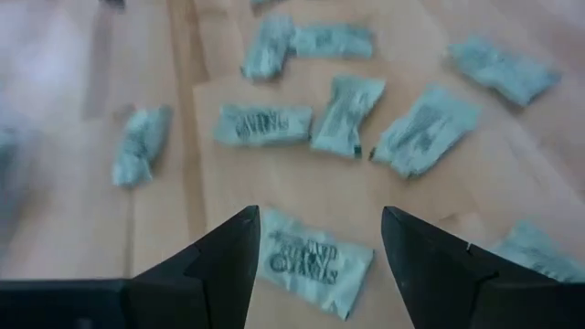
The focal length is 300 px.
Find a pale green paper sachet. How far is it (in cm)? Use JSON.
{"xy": [315, 265], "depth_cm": 13.7}
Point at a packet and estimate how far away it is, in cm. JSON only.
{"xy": [356, 90], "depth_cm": 18.1}
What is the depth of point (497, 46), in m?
0.18
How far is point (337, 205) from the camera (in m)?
0.15
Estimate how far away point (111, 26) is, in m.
0.27
